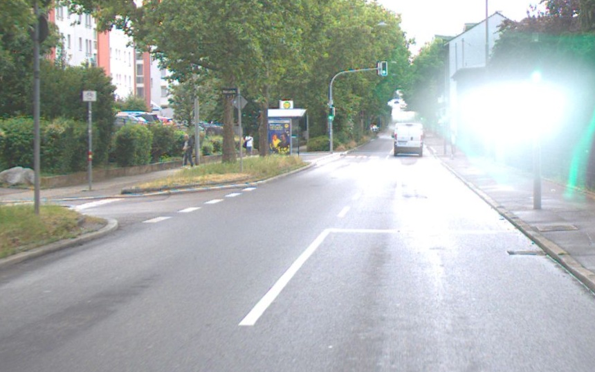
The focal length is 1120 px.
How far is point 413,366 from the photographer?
760cm

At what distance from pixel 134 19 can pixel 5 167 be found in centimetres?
657

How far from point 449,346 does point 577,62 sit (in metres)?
23.6

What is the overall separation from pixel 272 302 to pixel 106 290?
2.00 m

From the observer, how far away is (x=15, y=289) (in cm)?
1164

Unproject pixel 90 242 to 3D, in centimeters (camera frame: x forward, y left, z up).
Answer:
(1668, 297, -76)

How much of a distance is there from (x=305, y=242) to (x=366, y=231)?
2241mm

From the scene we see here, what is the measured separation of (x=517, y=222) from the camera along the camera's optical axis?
1972cm

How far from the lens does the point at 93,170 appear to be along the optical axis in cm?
4266

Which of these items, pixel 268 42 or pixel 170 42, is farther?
pixel 268 42

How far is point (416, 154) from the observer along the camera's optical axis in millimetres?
77747

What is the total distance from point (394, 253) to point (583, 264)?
2.72 m

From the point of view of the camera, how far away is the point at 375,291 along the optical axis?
1115 centimetres

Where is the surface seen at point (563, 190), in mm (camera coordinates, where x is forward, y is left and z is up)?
(27548, -6652, -134)

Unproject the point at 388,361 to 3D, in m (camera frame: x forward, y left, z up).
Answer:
(7.74, -0.63, -1.16)

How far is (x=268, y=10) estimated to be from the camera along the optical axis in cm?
3869

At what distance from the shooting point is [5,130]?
127ft

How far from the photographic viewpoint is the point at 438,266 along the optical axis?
13.4 metres

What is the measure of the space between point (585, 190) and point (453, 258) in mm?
13575
